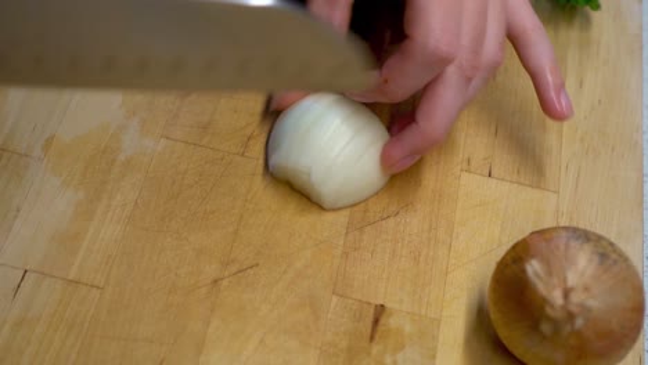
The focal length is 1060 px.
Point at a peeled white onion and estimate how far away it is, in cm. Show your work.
Pixel: (328, 150)
Endpoints: (276, 122), (387, 181)
Size in the image = √((387 − 276)² + (181 − 122)²) = 126 px
Physical size ≈ 7.0 cm
Distance = focal length × physical size ÷ size in the image = 1060 × 7.0 ÷ 126 = 58.9 cm
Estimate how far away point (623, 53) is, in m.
0.676
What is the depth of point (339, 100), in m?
0.597
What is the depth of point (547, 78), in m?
0.613
